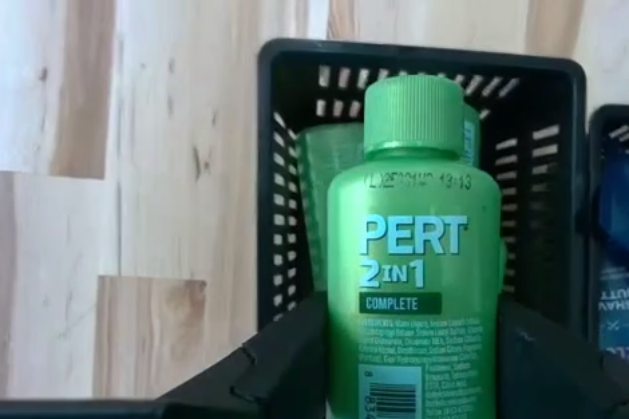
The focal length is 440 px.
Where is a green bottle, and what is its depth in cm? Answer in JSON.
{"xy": [412, 201], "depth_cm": 9.1}
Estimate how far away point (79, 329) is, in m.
0.185
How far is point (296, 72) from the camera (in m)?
0.152
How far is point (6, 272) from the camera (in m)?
0.180
